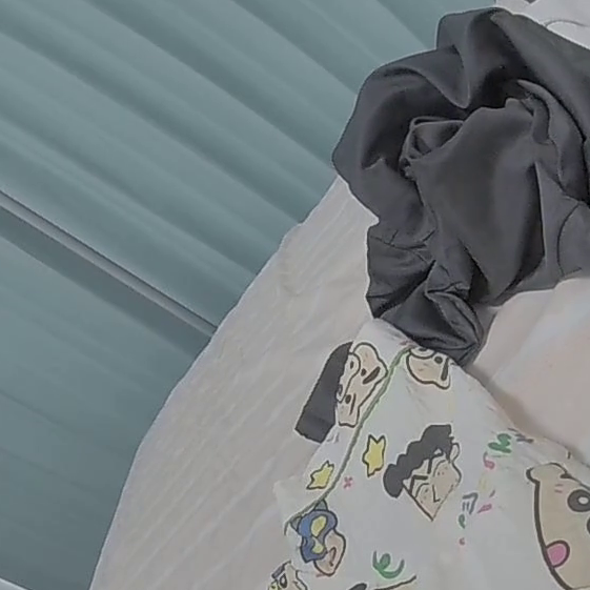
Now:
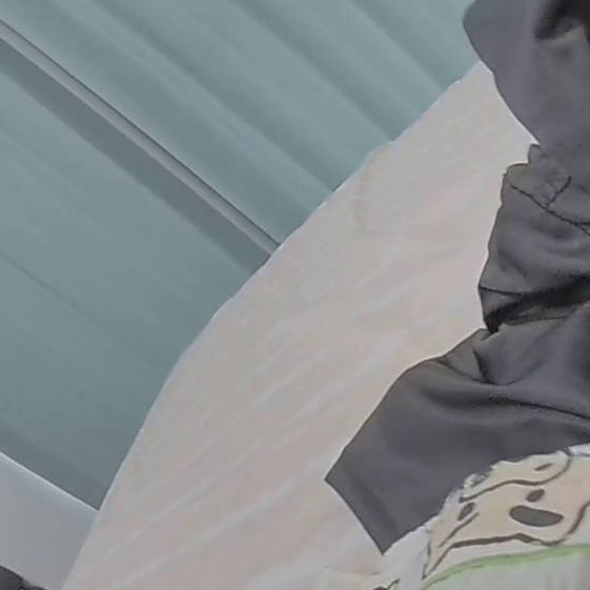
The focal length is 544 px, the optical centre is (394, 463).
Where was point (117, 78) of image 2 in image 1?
[53, 198]
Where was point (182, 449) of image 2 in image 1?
[169, 495]
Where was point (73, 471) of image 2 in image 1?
[47, 577]
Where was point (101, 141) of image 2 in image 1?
[45, 256]
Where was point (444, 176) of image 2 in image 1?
[344, 242]
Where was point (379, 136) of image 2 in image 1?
[285, 218]
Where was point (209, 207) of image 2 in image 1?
[149, 303]
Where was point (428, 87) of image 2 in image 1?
[324, 172]
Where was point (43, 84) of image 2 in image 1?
out of view
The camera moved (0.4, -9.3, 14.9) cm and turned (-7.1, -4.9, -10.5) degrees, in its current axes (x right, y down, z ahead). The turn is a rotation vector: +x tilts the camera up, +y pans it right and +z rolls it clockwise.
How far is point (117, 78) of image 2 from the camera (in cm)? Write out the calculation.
Same point in image 1: (53, 198)
Lens distortion: too large to triangulate
Depth by eye ≈ 104.8 cm
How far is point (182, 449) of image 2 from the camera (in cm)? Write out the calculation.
Same point in image 1: (169, 495)
Lens distortion: too large to triangulate
Depth by eye ≈ 69.4 cm
